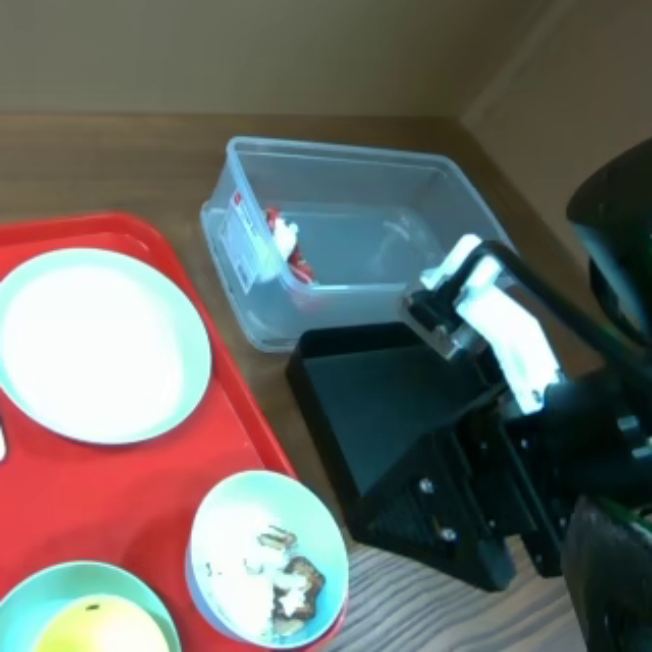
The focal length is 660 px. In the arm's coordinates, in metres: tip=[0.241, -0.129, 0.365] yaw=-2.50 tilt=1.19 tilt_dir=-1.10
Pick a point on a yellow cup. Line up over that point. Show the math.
Yellow cup: at (100, 628)
Where the gripper would land: below the picture
Offset right in the picture ≈ 0.040 m
Offset up in the picture ≈ 0.057 m
Picture right, in the arm's axes = (cos(yaw), sin(yaw)) = (cos(-2.50), sin(-2.50)) = (-0.801, -0.598)
Picture up, in the arm's axes = (-sin(yaw), cos(yaw)) = (0.598, -0.801)
Move = offset right × picture right + offset up × picture up = 0.040 × (-0.801, -0.598) + 0.057 × (0.598, -0.801) = (0.002, -0.070) m
Target = tip + move = (0.241, -0.129) + (0.002, -0.070) = (0.243, -0.199) m
Distance to move = √(0.002² + (-0.070)²) = 0.070 m
Lined up to begin with (within 0.02 m)? 0.070 ≥ 0.02, so no
